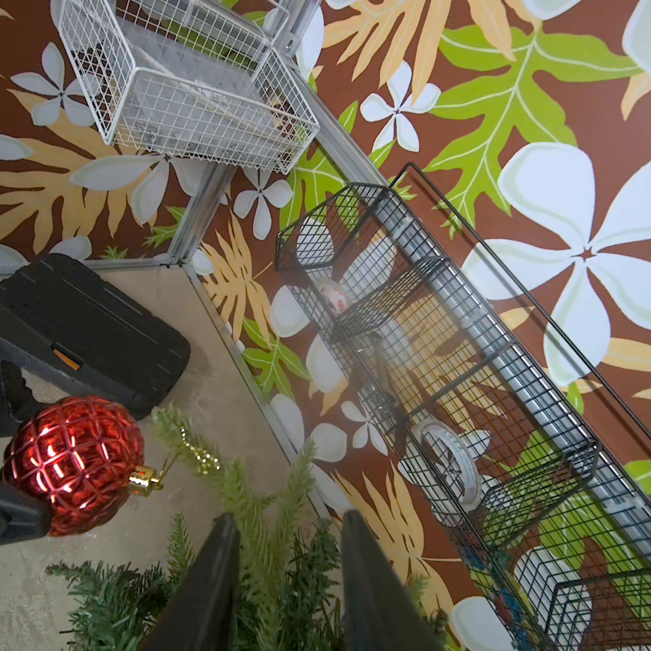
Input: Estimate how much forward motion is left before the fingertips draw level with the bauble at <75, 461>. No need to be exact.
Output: ~0.04 m.
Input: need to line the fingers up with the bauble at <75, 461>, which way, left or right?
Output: Left.
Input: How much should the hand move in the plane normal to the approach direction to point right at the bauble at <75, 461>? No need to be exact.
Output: Left: 0.08 m, down: 0.02 m.
